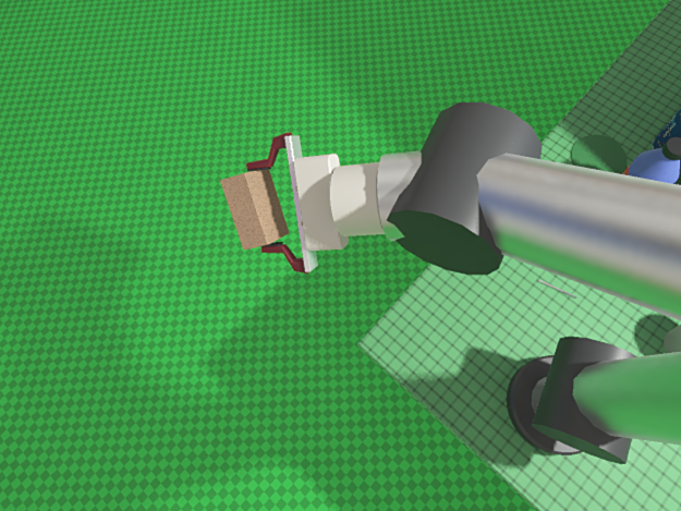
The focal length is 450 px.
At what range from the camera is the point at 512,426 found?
0.654 meters

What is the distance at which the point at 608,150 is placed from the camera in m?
0.796

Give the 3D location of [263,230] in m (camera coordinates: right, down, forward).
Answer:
(-0.074, -0.024, 0.442)

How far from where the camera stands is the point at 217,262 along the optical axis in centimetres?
159.2

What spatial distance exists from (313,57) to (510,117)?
170.8 cm

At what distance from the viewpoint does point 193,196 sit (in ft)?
5.585

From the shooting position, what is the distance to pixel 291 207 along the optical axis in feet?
5.373

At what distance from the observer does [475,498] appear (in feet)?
4.034

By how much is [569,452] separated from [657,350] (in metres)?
0.226

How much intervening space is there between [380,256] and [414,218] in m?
1.172

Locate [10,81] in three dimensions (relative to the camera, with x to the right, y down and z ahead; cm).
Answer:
(-140.9, -74.8, 202.4)

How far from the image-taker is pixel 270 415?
54.36 inches

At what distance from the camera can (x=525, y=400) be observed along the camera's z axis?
24.90 inches

